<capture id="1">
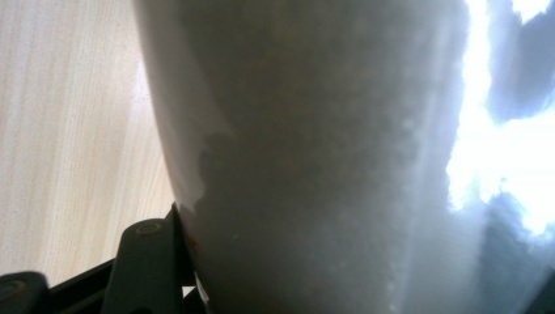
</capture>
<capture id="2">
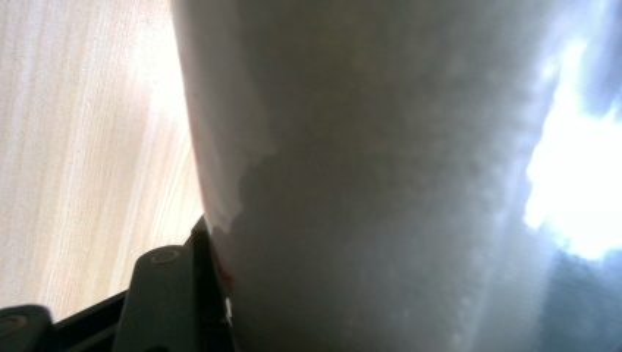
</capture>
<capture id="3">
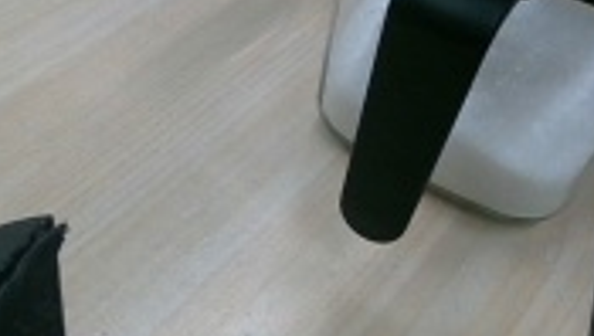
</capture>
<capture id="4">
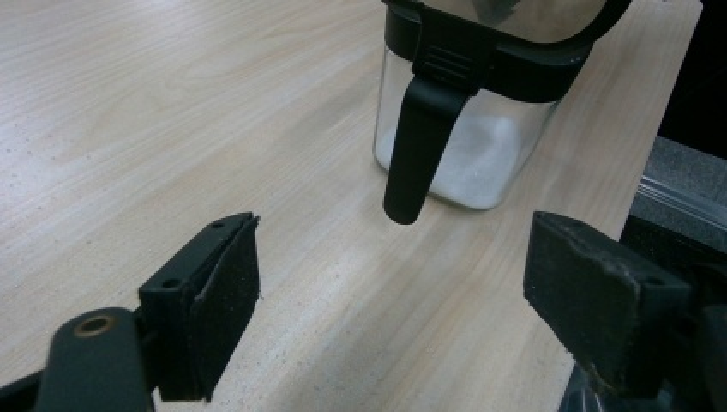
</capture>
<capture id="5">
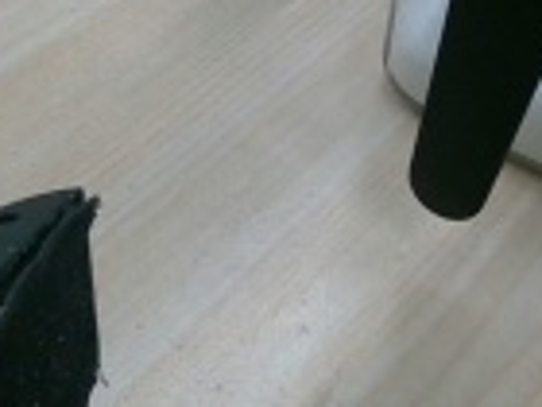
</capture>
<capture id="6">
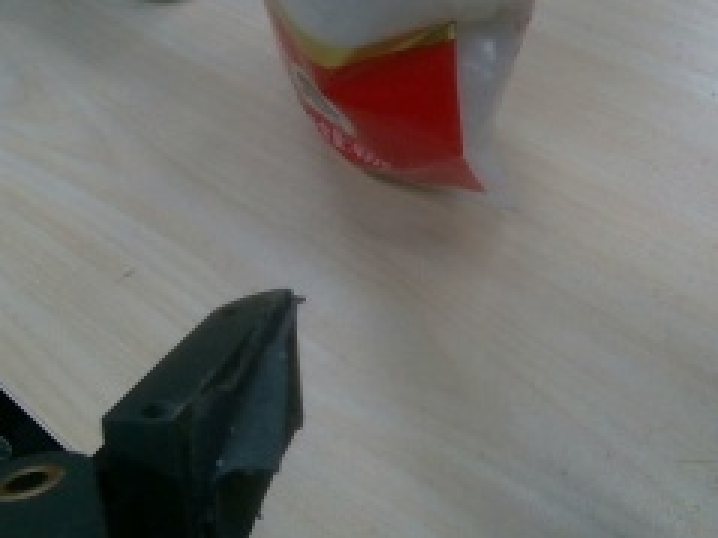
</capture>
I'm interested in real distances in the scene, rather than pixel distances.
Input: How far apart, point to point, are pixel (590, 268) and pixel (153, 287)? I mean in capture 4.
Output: 3.3 inches
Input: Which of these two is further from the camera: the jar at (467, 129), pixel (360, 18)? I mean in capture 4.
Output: Pixel (360, 18)
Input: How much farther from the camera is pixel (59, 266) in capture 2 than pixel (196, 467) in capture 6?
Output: 5.0 inches
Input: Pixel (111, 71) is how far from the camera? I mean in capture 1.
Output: 7.8 inches
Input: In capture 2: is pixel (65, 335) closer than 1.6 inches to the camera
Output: No
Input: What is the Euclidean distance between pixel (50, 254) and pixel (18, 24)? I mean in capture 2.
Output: 5.0 inches
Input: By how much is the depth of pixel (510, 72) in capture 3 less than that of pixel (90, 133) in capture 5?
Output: 1.3 inches
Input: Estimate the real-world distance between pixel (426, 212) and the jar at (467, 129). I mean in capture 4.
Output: 1.9 inches
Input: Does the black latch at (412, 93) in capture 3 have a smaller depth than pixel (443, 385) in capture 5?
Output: Yes
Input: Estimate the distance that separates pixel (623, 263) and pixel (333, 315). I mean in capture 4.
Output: 4.1 inches
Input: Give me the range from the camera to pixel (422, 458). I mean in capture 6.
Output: 5.5 inches
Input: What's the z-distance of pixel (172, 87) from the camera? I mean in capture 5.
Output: 7.9 inches
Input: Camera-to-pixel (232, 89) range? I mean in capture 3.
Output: 8.4 inches
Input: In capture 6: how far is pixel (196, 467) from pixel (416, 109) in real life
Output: 3.7 inches
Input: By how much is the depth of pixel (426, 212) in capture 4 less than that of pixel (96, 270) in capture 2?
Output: 1.6 inches
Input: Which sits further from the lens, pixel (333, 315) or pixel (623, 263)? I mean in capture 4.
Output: Pixel (333, 315)
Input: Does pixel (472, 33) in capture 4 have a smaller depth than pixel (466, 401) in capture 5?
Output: Yes
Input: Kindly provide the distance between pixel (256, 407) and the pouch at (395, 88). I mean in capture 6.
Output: 3.1 inches
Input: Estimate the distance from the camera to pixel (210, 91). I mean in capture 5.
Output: 7.9 inches
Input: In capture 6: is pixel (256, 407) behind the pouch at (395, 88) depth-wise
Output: No
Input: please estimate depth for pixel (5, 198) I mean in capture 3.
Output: 7.0 inches
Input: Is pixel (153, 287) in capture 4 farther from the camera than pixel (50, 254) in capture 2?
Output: No
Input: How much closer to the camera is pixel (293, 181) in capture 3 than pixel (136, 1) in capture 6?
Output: 3.0 inches
